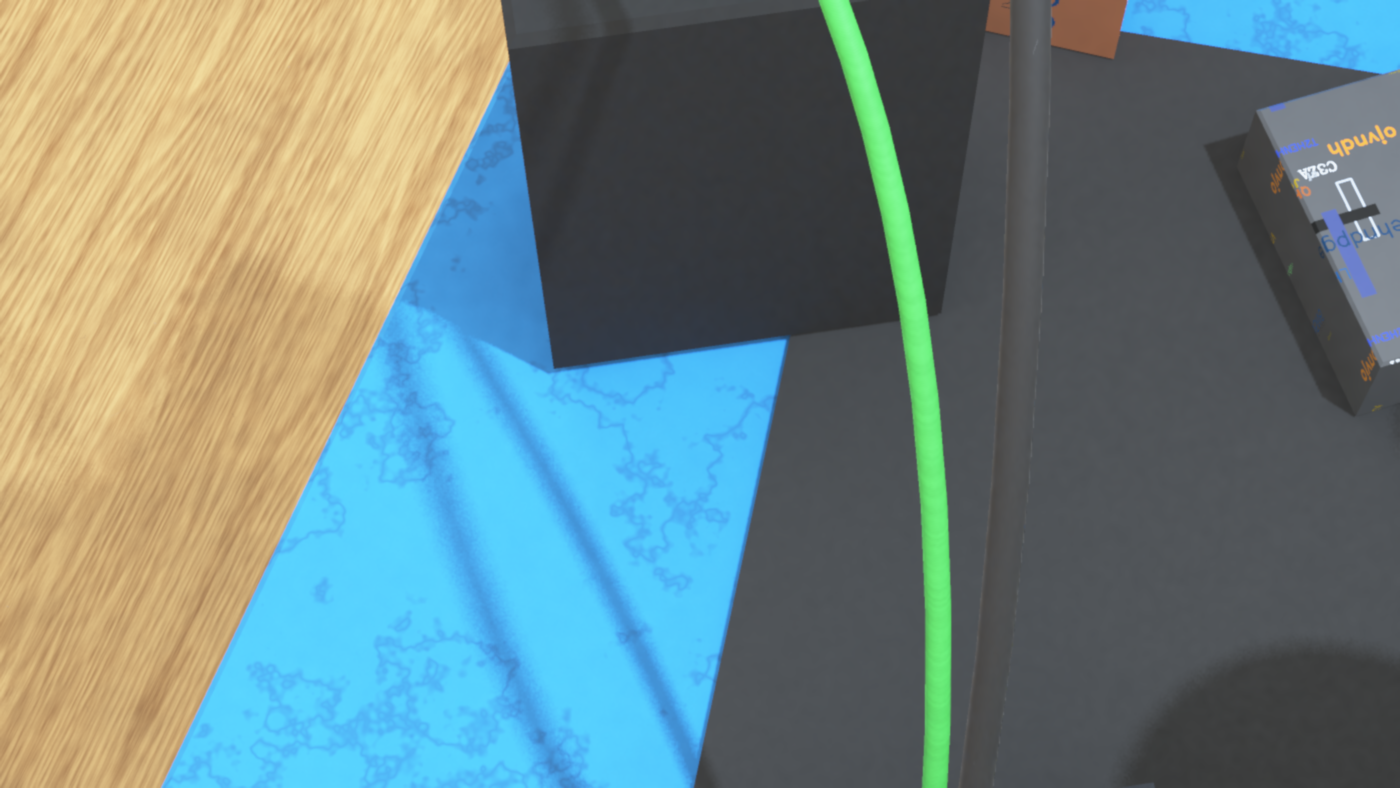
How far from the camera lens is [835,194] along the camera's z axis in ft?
1.910

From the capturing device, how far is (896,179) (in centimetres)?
43.8

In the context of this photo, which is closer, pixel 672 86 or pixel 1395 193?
pixel 672 86

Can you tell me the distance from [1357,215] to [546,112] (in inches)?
8.31

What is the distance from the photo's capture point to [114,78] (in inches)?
63.54

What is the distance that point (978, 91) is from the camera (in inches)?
26.54

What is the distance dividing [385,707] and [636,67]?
17.3cm

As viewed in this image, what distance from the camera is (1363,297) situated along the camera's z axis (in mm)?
615

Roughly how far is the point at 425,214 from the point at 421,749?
39.02 inches

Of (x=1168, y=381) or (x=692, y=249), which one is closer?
(x=692, y=249)

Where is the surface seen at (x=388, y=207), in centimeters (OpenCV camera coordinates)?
(-18.9, -11.3, 157.2)

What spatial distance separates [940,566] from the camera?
0.463 meters

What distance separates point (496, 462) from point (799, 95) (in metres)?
0.140

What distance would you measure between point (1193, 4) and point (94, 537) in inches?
37.13

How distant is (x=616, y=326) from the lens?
2.046ft

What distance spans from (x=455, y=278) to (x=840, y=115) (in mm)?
141

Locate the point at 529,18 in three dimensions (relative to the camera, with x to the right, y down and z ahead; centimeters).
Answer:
(-3.4, -7.4, 51.1)

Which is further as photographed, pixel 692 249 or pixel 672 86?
pixel 692 249

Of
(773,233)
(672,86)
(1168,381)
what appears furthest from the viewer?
(1168,381)

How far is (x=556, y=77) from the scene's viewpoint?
52.2cm

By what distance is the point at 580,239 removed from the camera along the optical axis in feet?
1.912

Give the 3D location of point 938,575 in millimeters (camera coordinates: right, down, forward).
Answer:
(43, 32, 464)

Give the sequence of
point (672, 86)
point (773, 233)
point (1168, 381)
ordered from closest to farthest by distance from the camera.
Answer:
1. point (672, 86)
2. point (773, 233)
3. point (1168, 381)
